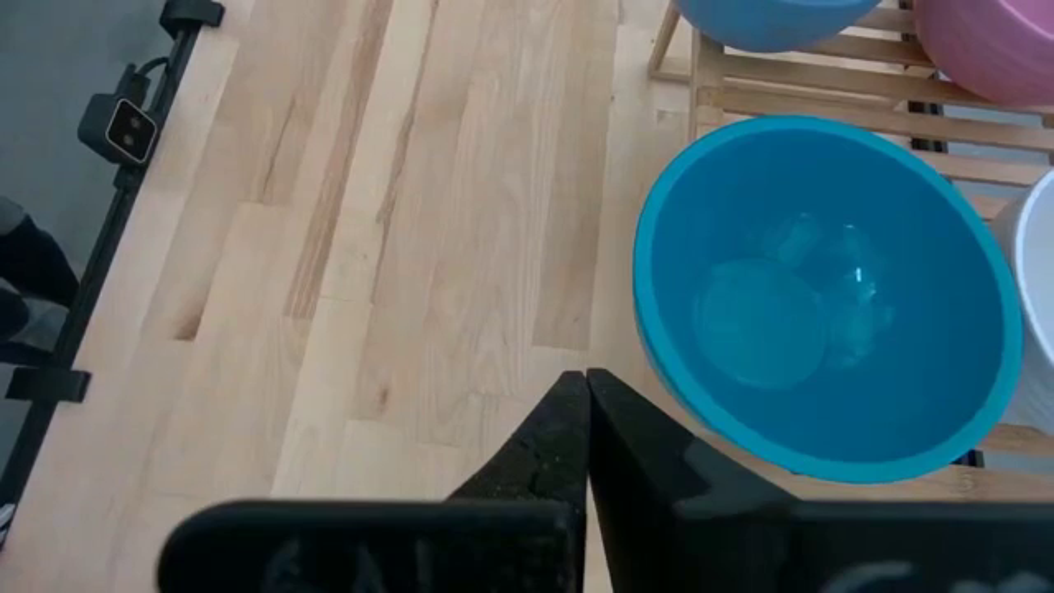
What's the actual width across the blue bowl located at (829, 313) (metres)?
0.153
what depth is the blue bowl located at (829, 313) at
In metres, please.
0.268
